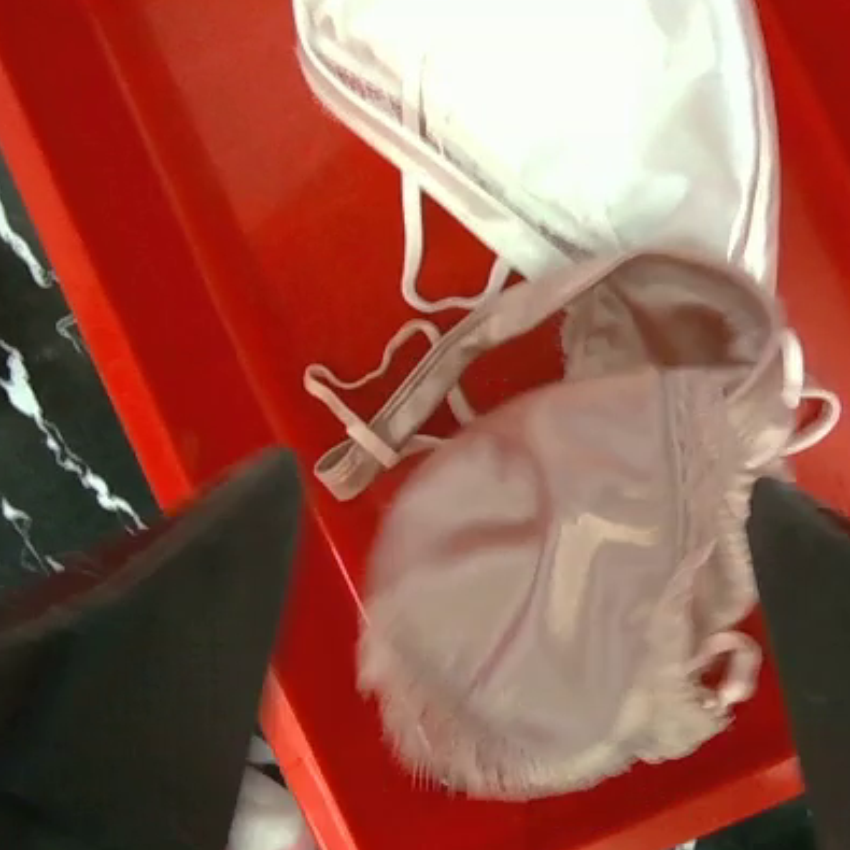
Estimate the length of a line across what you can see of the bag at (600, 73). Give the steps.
Actual span: about 15.6 cm
Edges: (316, 91), (765, 63)
Span in the image = sqrt((765 - 316)^2 + (91 - 63)^2) = 450 px
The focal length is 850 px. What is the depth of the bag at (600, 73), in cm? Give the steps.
Depth = focal length * actual span / span in the image = 850 * 15.6 / 450 = 29.5 cm
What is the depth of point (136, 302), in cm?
29.6
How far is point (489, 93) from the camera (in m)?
0.307
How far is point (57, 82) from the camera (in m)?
0.307
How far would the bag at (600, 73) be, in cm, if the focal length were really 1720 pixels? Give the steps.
Depth = focal length * actual span / span in the image = 1720 * 15.6 / 450 = 59.6 cm
